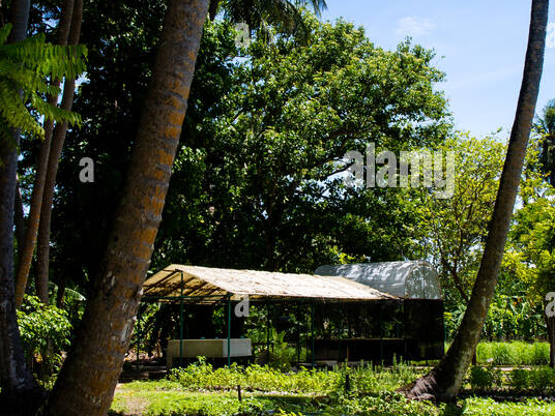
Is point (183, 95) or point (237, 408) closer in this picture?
point (183, 95)

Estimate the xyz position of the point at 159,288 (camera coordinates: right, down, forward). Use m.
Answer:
(-3.33, 2.34, 24.20)

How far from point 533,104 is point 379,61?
61.7ft

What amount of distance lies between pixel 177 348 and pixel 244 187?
24.0 ft

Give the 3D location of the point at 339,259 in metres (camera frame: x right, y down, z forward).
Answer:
(2.69, 2.21, 34.62)

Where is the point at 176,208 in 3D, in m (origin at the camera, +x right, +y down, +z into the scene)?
(-2.95, 0.03, 24.98)

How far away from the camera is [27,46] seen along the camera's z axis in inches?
176

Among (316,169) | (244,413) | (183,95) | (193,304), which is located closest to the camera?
(183,95)

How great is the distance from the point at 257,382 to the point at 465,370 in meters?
7.74

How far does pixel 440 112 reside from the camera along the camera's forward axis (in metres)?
33.5

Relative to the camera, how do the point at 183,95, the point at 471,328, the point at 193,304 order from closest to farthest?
1. the point at 183,95
2. the point at 471,328
3. the point at 193,304

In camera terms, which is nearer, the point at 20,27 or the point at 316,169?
the point at 20,27

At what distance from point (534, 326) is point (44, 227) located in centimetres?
3173

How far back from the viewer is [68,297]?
3195 cm

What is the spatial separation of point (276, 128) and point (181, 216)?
27.8 feet

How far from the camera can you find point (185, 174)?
24.7m

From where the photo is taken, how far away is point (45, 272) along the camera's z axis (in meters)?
21.2

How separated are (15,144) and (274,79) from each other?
26640mm

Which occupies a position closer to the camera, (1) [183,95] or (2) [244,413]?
(1) [183,95]

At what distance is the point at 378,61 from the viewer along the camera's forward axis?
32.8m

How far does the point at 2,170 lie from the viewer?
14.3 m

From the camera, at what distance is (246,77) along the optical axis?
33.8m

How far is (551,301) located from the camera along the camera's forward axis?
2282 centimetres
